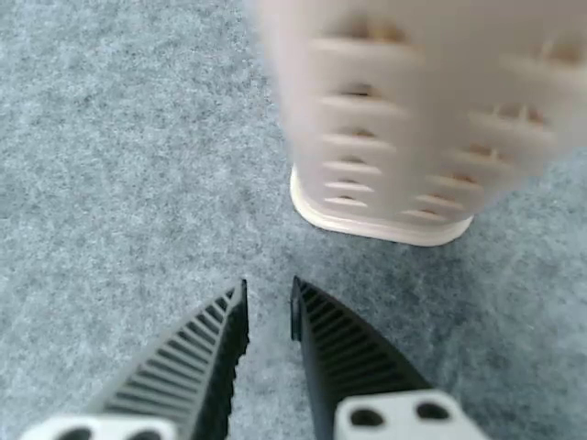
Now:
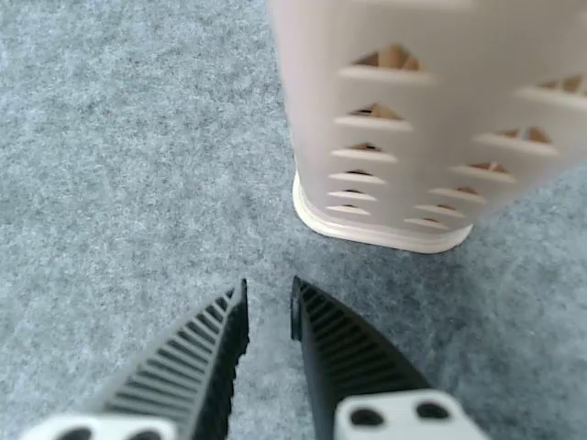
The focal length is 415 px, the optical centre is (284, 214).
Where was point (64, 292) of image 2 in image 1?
[61, 287]
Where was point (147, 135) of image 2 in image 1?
[144, 128]
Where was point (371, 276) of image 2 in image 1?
[370, 270]
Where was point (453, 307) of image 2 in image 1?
[452, 302]
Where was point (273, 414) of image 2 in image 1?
[272, 409]
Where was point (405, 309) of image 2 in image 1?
[404, 303]
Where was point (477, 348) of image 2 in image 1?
[476, 343]
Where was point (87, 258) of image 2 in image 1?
[84, 253]
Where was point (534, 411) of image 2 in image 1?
[533, 405]
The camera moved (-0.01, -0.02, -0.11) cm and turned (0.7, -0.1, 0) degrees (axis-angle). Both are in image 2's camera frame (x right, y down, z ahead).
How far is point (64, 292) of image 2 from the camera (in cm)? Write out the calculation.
In image 1: (61, 287)
Lens distortion: small
Without the rotation = (61, 287) rotated by (-0.7, 0.1, 0) degrees = (61, 292)
Parallax in x = 61 − 64 = -3 px, too small to triangulate
Estimated depth ≈ 15.0 cm
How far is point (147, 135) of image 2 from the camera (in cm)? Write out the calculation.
In image 1: (144, 128)
Lens distortion: small
Without the rotation = (144, 128) rotated by (-0.7, 0.1, 0) degrees = (145, 133)
Parallax in x = 145 − 147 = -2 px, too small to triangulate
Estimated depth ≈ 16.1 cm
